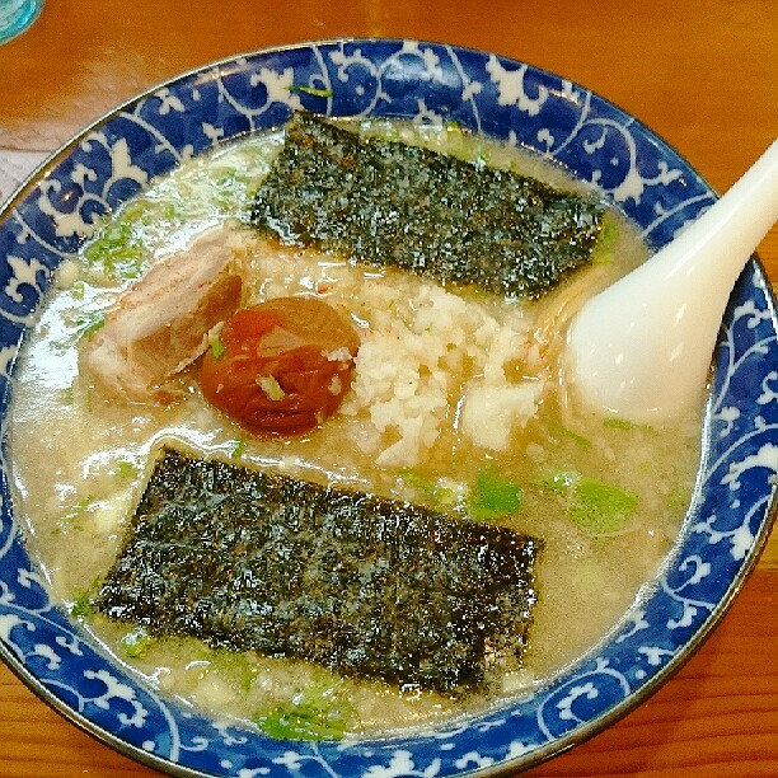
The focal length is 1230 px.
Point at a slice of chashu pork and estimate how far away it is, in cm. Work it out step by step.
Pixel: (164, 322)
Endpoints: (101, 393), (233, 233)
Span in the image = sqrt((233 - 101)^2 + (393 - 233)^2) = 207 px
Real span: about 5.1 cm
Distance = focal length * real span / span in the image = 1230 * 5.1 / 207 = 30.3 cm
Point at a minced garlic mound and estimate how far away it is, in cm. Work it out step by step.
Pixel: (440, 373)
Endpoints: (354, 385), (537, 357)
Span in the image = sqrt((537 - 354)^2 + (385 - 357)^2) = 185 px
Real span: about 4.5 cm
Distance = focal length * real span / span in the image = 1230 * 4.5 / 185 = 29.9 cm
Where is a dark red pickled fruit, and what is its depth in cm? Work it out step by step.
Pixel: (281, 365)
Endpoints: (205, 397), (355, 333)
Span in the image = sqrt((355 - 205)^2 + (397 - 333)^2) = 163 px
Real span: about 3.9 cm
Distance = focal length * real span / span in the image = 1230 * 3.9 / 163 = 29.4 cm
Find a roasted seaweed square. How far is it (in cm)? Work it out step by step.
Pixel: (319, 575)
Endpoints: (125, 540), (529, 613)
Span in the image = sqrt((529 - 125)^2 + (613 - 540)^2) = 411 px
Real span: about 9.1 cm
Distance = focal length * real span / span in the image = 1230 * 9.1 / 411 = 27.2 cm
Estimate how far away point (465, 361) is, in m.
0.306
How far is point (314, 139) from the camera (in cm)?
34.1
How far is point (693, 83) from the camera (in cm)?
37.8
